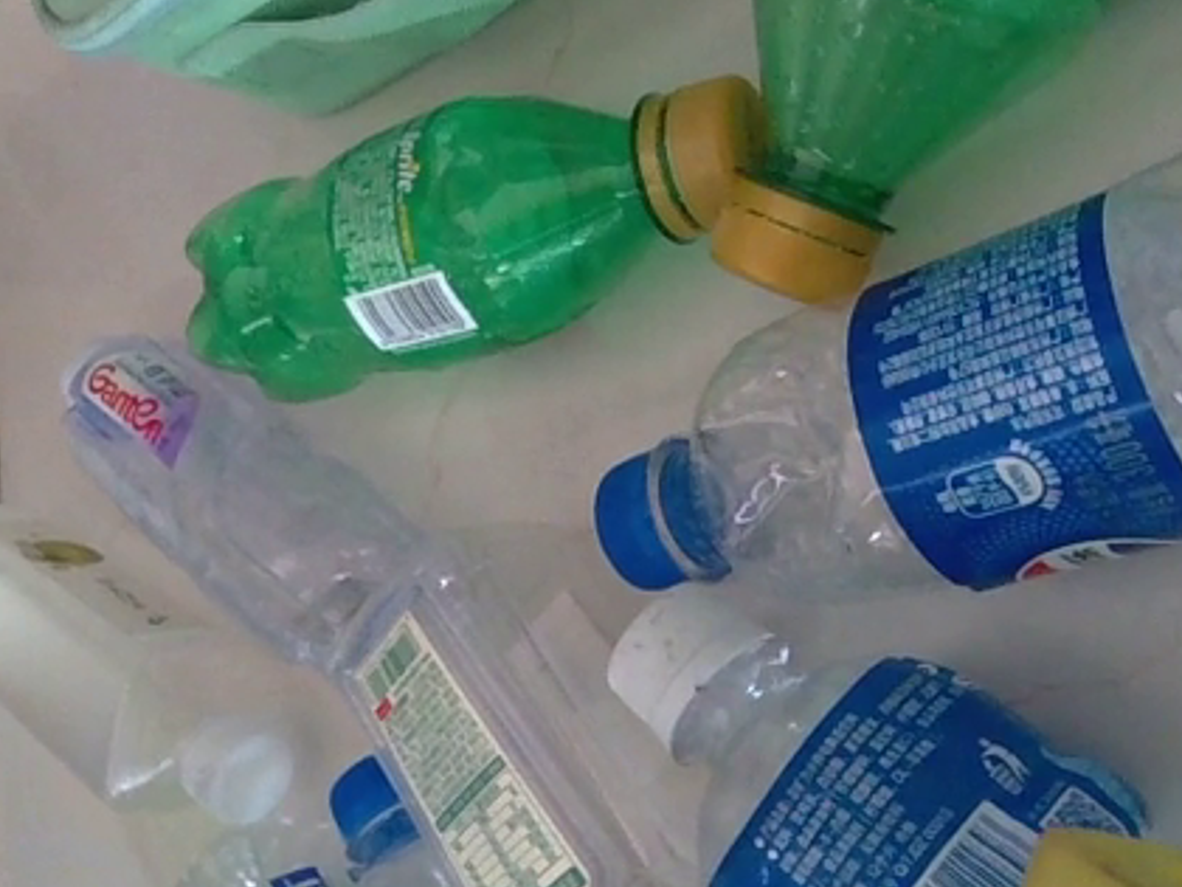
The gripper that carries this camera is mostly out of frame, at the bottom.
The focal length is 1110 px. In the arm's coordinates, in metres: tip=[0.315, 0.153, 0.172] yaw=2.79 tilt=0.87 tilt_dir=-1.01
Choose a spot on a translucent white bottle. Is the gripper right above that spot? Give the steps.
Translucent white bottle: at (1129, 373)
Spot straight below the gripper: (977, 703)
Error right in the image ≈ 0.027 m
Error up in the image ≈ 0.050 m
Image right, in the arm's axes = (cos(yaw), sin(yaw)) = (cos(2.79), sin(2.79)) = (-0.939, 0.344)
Image up, in the arm's axes = (-sin(yaw), cos(yaw)) = (-0.344, -0.939)
Move = error right × image right + error up × image up = 0.027 × (-0.939, 0.344) + 0.050 × (-0.344, -0.939) = (-0.043, -0.038) m
New position = tip + move = (0.315, 0.153) + (-0.043, -0.038) = (0.272, 0.115) m
Length of the move = √((-0.043)² + (-0.038)²) = 0.057 m
Lined up (within 0.02 m)? 0.057 ≥ 0.02, so no
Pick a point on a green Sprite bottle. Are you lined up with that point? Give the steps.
Green Sprite bottle: at (485, 218)
Spot straight below the gripper: (977, 703)
Error right in the image ≈ -0.097 m
Error up in the image ≈ 0.096 m
Image right, in the arm's axes = (cos(yaw), sin(yaw)) = (cos(2.79), sin(2.79)) = (-0.939, 0.344)
Image up, in the arm's axes = (-sin(yaw), cos(yaw)) = (-0.344, -0.939)
Move = error right × image right + error up × image up = -0.097 × (-0.939, 0.344) + 0.096 × (-0.344, -0.939) = (0.058, -0.124) m
New position = tip + move = (0.315, 0.153) + (0.058, -0.124) = (0.373, 0.029) m
Length of the move = √(0.058² + (-0.124)²) = 0.137 m
Lined up (within 0.02 m)? 0.137 ≥ 0.02, so no
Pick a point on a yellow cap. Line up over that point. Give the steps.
Yellow cap: at (792, 246)
Spot straight below the gripper: (977, 703)
Error right in the image ≈ -0.031 m
Error up in the image ≈ 0.080 m
Image right, in the arm's axes = (cos(yaw), sin(yaw)) = (cos(2.79), sin(2.79)) = (-0.939, 0.344)
Image up, in the arm's axes = (-sin(yaw), cos(yaw)) = (-0.344, -0.939)
Move = error right × image right + error up × image up = -0.031 × (-0.939, 0.344) + 0.080 × (-0.344, -0.939) = (0.002, -0.086) m
New position = tip + move = (0.315, 0.153) + (0.002, -0.086) = (0.317, 0.067) m
Length of the move = √(0.002² + (-0.086)²) = 0.086 m
Already lined up (within 0.02 m)? 0.086 ≥ 0.02, so no
